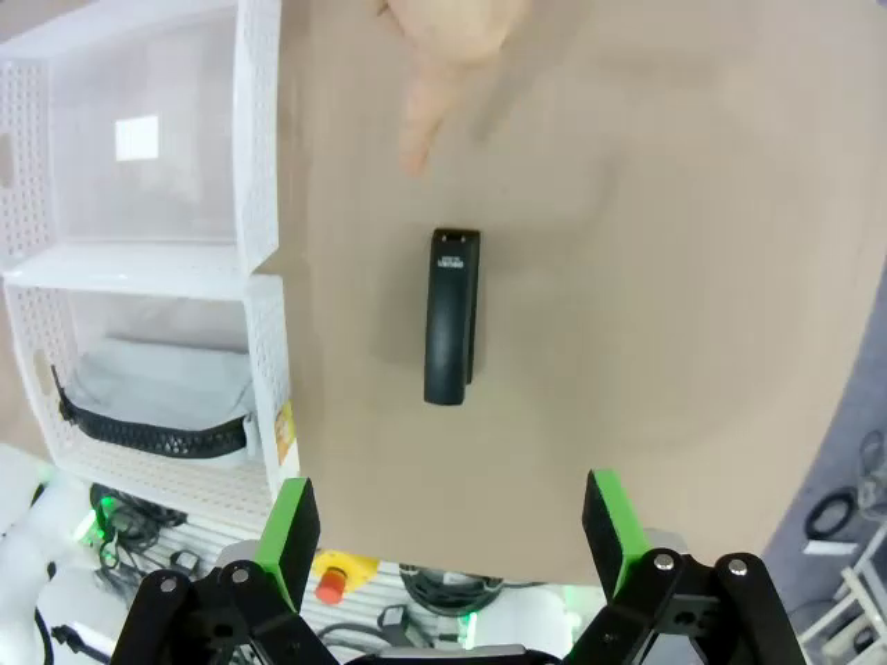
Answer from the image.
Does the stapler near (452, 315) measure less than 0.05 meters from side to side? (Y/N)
Y
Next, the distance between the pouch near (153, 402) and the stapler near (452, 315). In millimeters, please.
approx. 271 millimeters
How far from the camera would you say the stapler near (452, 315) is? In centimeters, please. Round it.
approx. 32 centimeters
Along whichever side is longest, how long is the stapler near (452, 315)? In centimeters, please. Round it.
approx. 12 centimeters
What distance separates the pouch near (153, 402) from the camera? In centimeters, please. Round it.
approx. 38 centimeters
